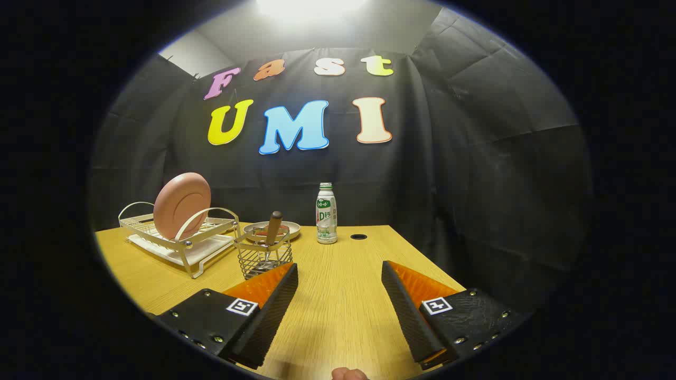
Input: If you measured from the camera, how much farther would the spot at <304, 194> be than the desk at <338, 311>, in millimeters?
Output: 574 mm, approximately.
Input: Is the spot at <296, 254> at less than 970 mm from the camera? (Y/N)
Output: Y
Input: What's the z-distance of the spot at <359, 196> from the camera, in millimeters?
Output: Depth: 747 mm.
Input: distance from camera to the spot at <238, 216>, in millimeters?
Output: Roughly 751 mm from the viewpoint.
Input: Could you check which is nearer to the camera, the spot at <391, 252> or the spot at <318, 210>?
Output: The nearer one is the spot at <391, 252>.
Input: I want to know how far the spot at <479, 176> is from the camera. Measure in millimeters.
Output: 467 mm, roughly.
